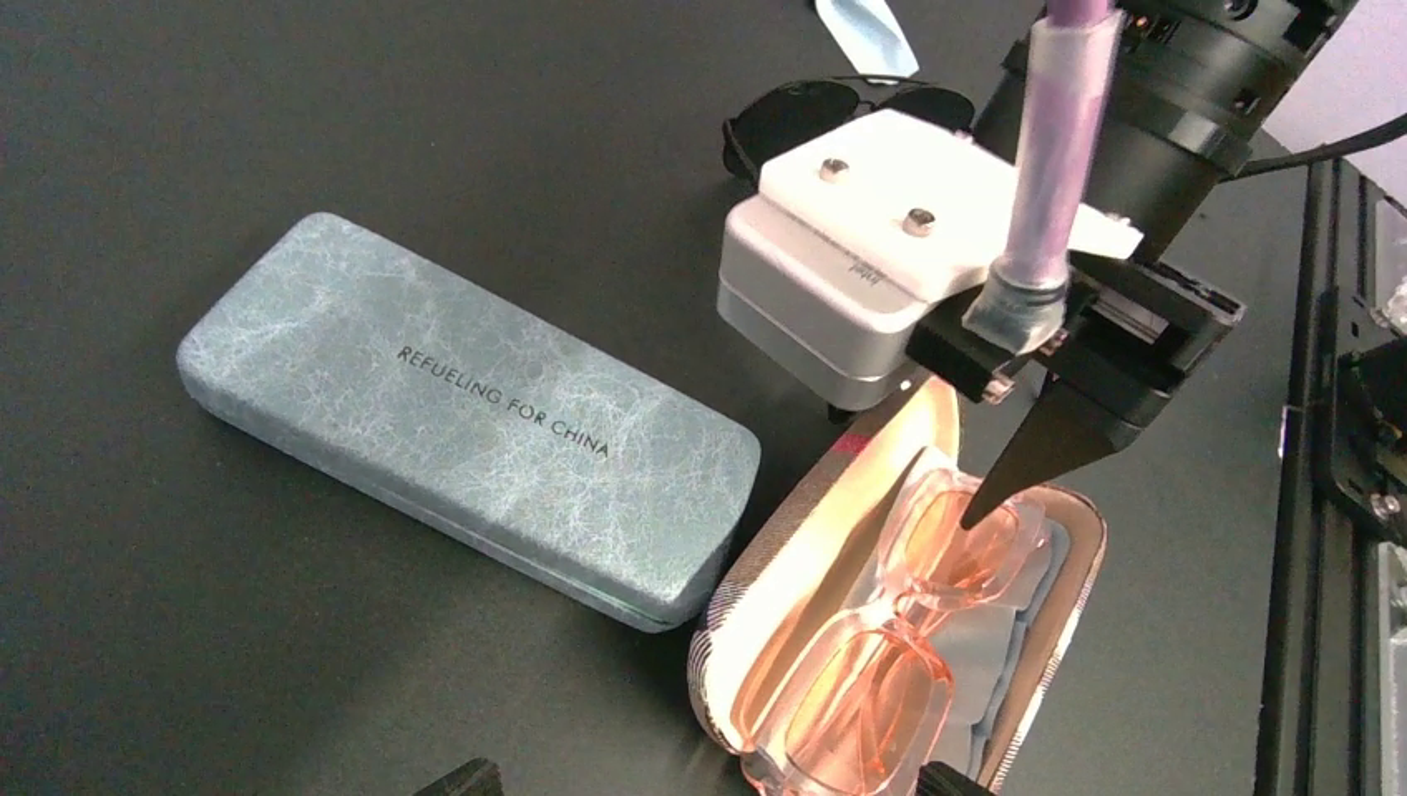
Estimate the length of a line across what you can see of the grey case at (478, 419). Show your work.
Actual size ≈ 15.7 cm
Opposite edges: (228, 290), (727, 548)
Size in the image = sqrt((727 - 228)^2 + (548 - 290)^2) = 562 px
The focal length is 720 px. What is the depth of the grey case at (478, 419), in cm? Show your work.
Depth = focal length * actual size / size in the image = 720 * 15.7 / 562 = 20.1 cm
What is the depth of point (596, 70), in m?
0.334
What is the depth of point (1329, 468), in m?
0.399
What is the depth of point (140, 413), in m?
0.205
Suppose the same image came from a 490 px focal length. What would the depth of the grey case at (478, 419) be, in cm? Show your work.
Depth = focal length * actual size / size in the image = 490 * 15.7 / 562 = 13.7 cm
